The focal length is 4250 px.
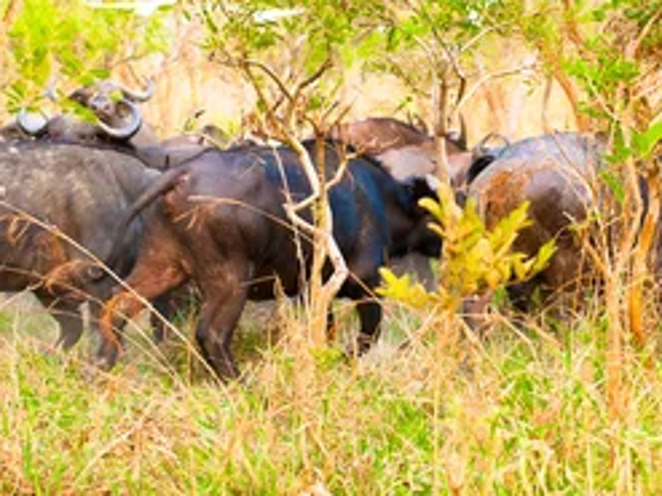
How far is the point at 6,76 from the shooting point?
5059cm

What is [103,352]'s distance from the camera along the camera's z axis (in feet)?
56.0

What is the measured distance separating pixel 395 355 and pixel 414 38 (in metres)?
2.22

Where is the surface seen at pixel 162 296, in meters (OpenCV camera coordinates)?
(-0.77, 0.22, 19.47)

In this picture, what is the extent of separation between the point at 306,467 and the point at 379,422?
3.07 ft

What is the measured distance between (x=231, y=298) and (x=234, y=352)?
1167 mm

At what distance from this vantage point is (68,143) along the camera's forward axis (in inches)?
778

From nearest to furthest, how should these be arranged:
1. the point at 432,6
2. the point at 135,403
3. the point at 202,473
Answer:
1. the point at 202,473
2. the point at 135,403
3. the point at 432,6

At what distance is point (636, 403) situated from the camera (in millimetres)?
10748

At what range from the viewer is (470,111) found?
160 ft

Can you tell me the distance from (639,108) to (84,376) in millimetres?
2412

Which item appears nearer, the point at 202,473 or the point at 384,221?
the point at 202,473

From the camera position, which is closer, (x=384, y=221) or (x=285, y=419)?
(x=285, y=419)

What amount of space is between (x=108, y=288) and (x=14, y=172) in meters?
1.09

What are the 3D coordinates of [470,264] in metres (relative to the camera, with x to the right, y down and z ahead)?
(0.31, 0.04, 9.39)

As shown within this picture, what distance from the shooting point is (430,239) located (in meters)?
19.8

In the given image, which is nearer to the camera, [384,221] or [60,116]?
[384,221]

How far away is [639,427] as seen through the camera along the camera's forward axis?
10.5 metres

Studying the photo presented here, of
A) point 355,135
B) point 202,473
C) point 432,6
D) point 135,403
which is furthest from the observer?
point 355,135

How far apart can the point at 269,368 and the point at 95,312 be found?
237 inches

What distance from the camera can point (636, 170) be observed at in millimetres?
13518

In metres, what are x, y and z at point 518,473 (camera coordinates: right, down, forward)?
(0.45, 0.54, 10.18)

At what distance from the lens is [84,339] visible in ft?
62.4
